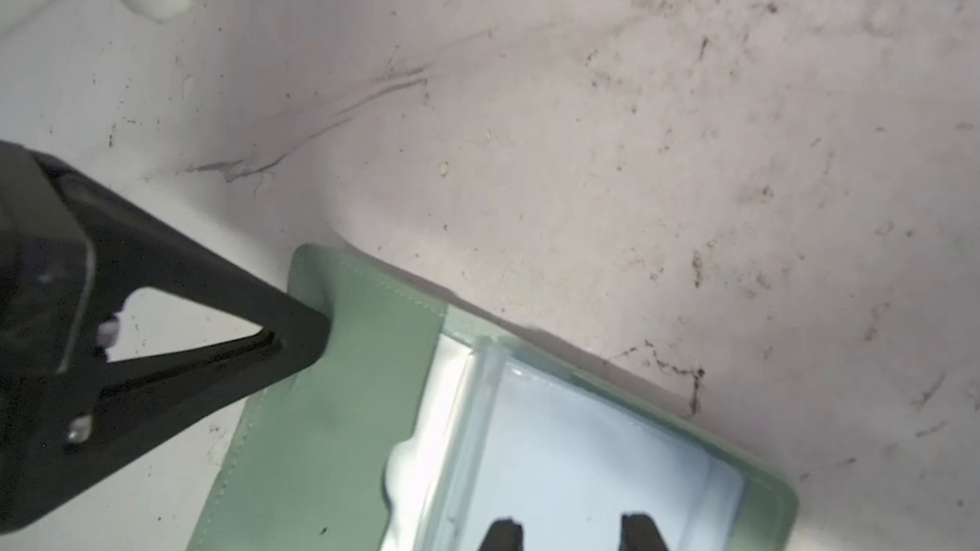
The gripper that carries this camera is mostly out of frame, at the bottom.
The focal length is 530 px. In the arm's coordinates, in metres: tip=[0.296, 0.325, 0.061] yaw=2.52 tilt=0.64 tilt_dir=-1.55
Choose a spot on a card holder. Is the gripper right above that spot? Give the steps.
Card holder: pixel (327, 481)
Where the gripper would land: (631, 470)
Offset right in the image ≈ -0.100 m
Offset up in the image ≈ -0.018 m
Image right, in the arm's axes = (cos(yaw), sin(yaw)) = (cos(2.52), sin(2.52)) = (-0.813, 0.582)
Image up, in the arm's axes = (-sin(yaw), cos(yaw)) = (-0.582, -0.813)
Move = offset right × image right + offset up × image up = -0.100 × (-0.813, 0.582) + (-0.018) × (-0.582, -0.813) = (0.092, -0.044) m
New position = tip + move = (0.296, 0.325) + (0.092, -0.044) = (0.388, 0.281) m
Length of the move = √(0.092² + (-0.044)²) = 0.102 m
Lined up (within 0.02 m)? 0.102 ≥ 0.02, so no
